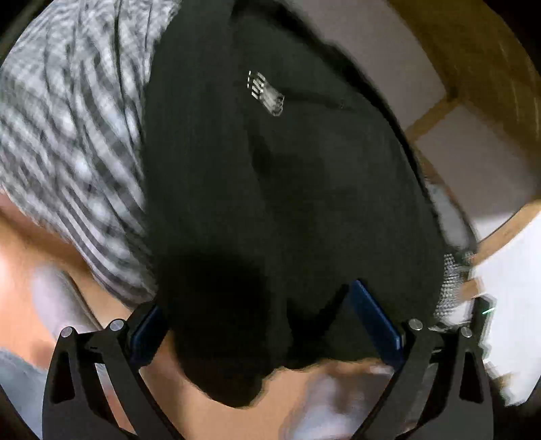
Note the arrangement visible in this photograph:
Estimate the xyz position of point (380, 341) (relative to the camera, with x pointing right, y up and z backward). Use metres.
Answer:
(0.050, -0.052, -0.073)

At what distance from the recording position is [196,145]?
3.84 inches

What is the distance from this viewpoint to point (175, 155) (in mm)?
95

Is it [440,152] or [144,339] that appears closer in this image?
[144,339]

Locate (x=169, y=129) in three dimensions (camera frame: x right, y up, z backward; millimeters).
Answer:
(-53, 51, -94)

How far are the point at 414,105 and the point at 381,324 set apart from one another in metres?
1.805

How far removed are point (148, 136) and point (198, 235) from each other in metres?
0.061

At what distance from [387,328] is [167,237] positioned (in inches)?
4.25

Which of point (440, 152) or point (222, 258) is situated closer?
point (222, 258)

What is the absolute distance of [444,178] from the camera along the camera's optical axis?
0.995 metres

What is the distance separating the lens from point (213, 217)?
96mm

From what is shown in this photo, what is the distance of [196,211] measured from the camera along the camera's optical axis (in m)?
0.094

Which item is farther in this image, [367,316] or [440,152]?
[440,152]

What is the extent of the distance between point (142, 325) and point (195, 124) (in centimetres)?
10.2

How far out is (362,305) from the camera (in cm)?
9.5

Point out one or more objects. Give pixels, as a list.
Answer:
- small silver logo (265,92)
- checked bedsheet (68,135)
- large black garment (278,189)

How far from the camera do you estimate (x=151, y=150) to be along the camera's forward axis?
0.301 feet

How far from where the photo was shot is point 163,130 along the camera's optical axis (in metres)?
0.094
